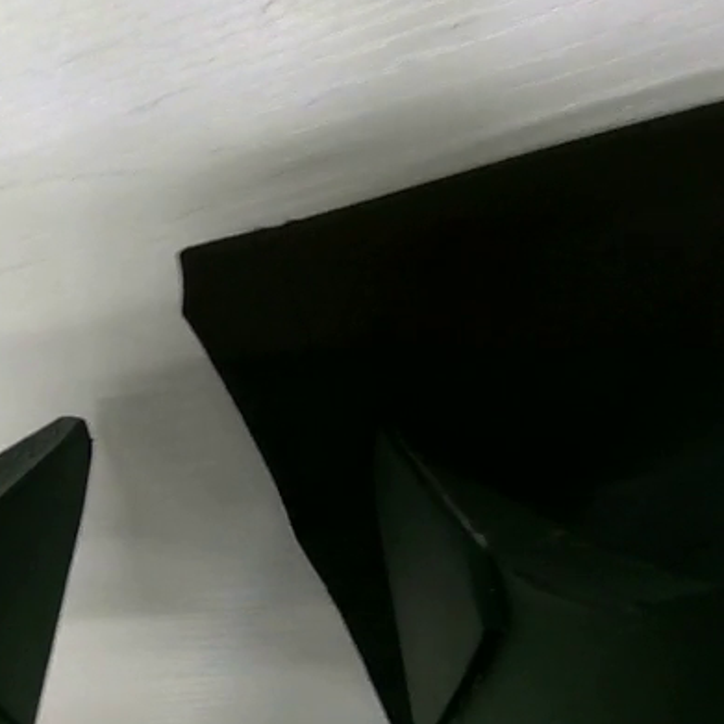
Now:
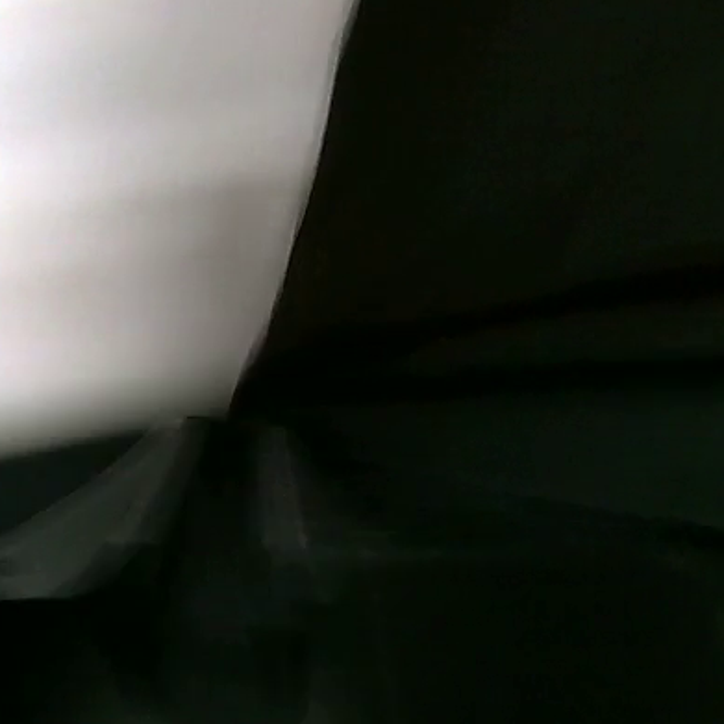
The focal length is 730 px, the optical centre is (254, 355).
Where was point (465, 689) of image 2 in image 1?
on the gripper
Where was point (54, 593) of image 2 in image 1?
on the gripper
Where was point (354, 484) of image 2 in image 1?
on the gripper
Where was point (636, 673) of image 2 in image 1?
on the gripper
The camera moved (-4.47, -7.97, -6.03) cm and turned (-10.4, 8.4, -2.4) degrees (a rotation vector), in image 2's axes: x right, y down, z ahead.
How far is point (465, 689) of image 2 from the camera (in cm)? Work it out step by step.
Same point in image 1: it moves with the camera, so can't triangulate
Depth by eye ~ 5.2 cm
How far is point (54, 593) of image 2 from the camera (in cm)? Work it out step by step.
Same point in image 1: it moves with the camera, so can't triangulate
Depth by eye ~ 8.4 cm
